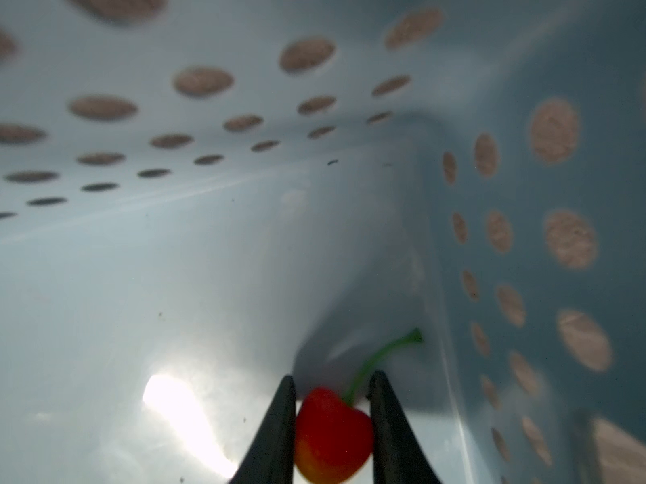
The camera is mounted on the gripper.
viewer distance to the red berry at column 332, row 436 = 7.8 centimetres
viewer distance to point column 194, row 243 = 9.4 centimetres
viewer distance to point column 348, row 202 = 9.0 centimetres
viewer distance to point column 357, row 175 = 8.9 centimetres
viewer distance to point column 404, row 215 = 9.0 centimetres
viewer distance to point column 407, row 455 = 6.1 centimetres
